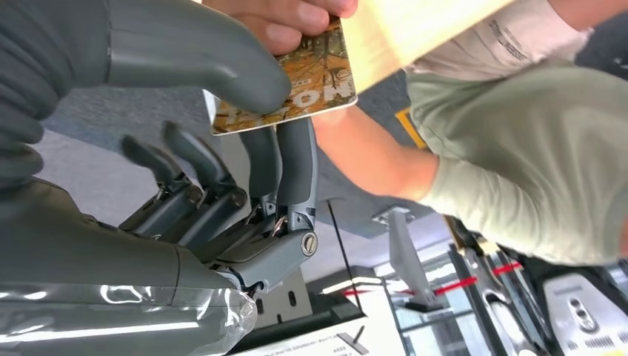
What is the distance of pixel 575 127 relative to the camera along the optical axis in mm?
447

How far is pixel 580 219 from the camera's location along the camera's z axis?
1.445ft

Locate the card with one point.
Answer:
(296, 82)

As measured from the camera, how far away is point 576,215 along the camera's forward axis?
441mm

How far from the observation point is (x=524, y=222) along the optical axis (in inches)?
17.17
